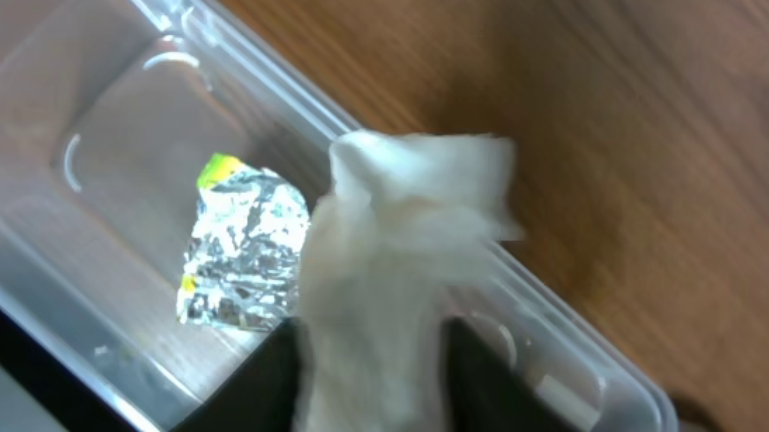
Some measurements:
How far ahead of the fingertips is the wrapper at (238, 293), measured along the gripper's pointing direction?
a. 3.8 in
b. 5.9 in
a. 3.8 in
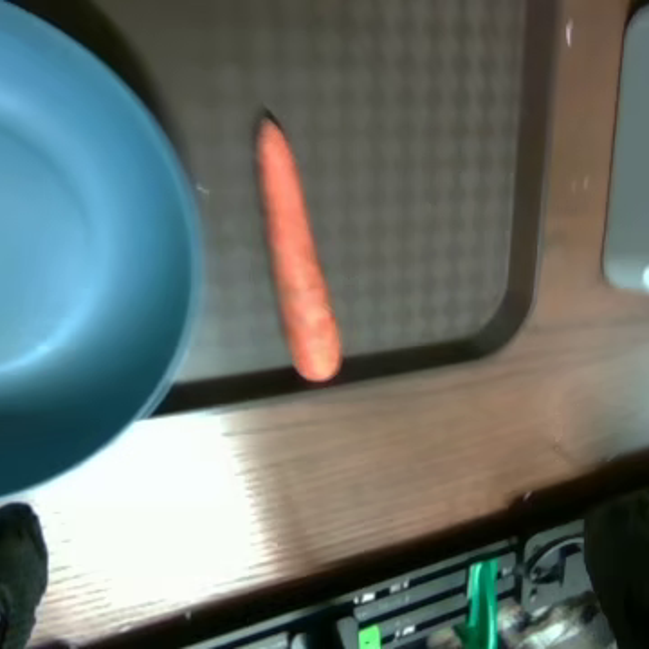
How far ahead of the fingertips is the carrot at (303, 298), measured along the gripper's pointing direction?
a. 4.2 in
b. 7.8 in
b. 7.8 in
